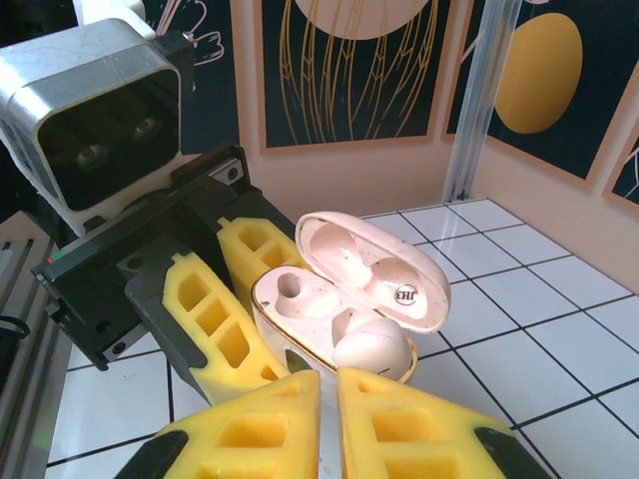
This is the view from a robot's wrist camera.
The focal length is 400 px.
Query: Estimate the distance that separates the spot at pixel (481, 371) and the spot at pixel (583, 53). Answer in centimeters. No need to be exact.
Result: 47 cm
Query: Distance from camera: which is greater, the spot at pixel (337, 107) or the spot at pixel (618, 119)?
Result: the spot at pixel (337, 107)
Query: From the camera's point of view, is the spot at pixel (583, 53) more than 40 cm away? Return a boolean.
Result: true
Query: Please report the distance between the lens and the spot at pixel (97, 74). Answer in centimeters. No need to be exact.
Result: 10 cm
Query: What's the additional depth of the spot at pixel (527, 91) compared with the spot at pixel (481, 371) (centimeters)? No need to be exact.
Result: 23 cm
Query: Length of the straight line joining the spot at pixel (337, 107) and the spot at pixel (97, 74) (centimeters)? No need to be exact.
Result: 60 cm
Query: For this image, determine the depth of the spot at pixel (263, 98). Answer in centimeters. No need to be exact.
Result: 61 cm
